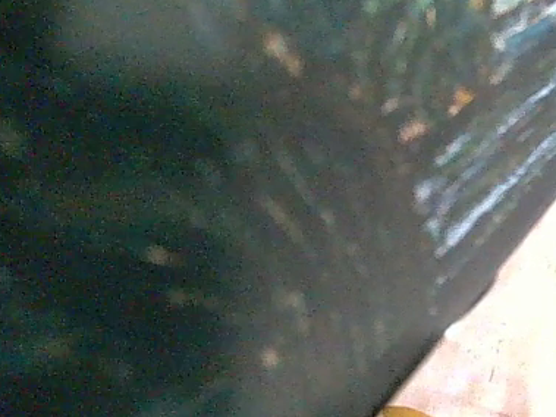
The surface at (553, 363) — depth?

The surface at (553, 363) sits about 32.5 cm away.

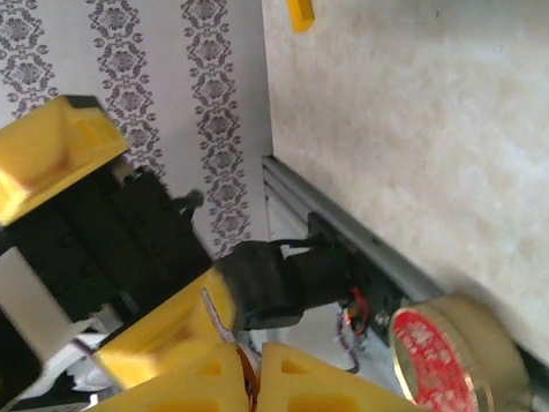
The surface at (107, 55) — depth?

The surface at (107, 55) sits about 64.5 cm away.

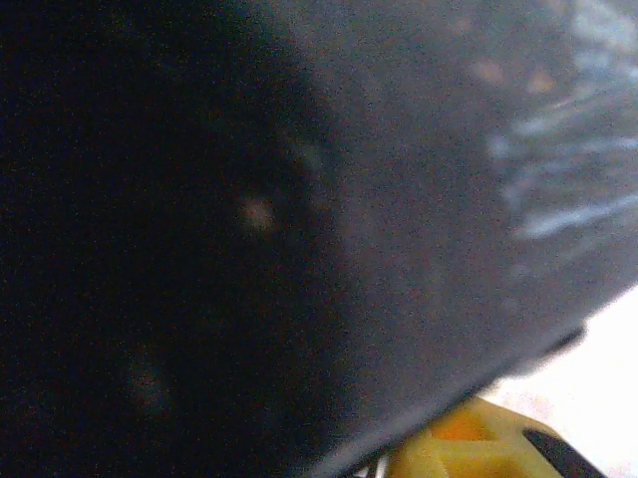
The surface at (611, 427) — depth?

The surface at (611, 427) sits about 23.0 cm away.

